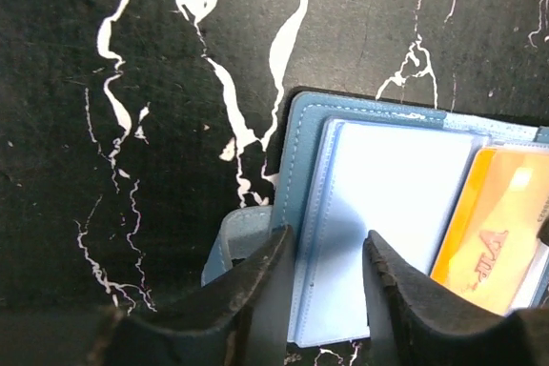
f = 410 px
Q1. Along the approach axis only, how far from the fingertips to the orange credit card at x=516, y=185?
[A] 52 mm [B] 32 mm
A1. B

